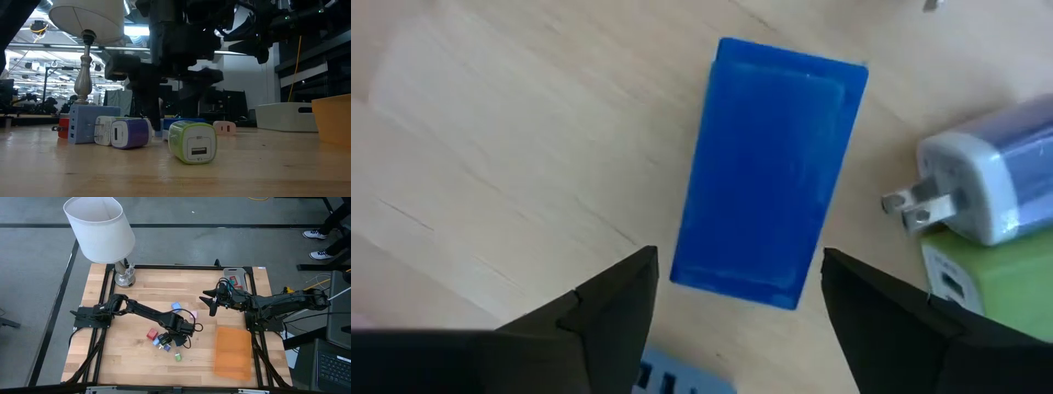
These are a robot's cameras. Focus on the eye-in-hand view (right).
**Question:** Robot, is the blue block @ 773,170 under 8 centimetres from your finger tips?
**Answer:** yes

